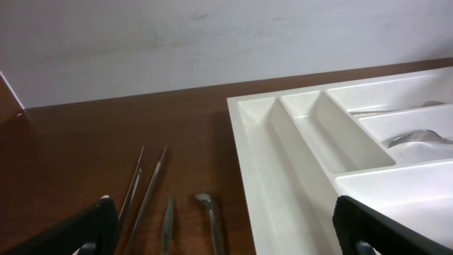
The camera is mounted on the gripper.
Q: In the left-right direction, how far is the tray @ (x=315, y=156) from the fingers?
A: Right by 10.7 centimeters.
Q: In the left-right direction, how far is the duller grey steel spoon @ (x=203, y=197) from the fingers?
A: Left by 3.1 centimeters.
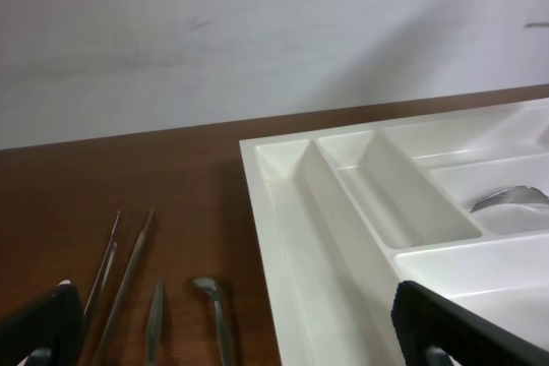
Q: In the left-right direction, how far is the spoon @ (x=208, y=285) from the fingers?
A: Left by 2.8 centimeters.
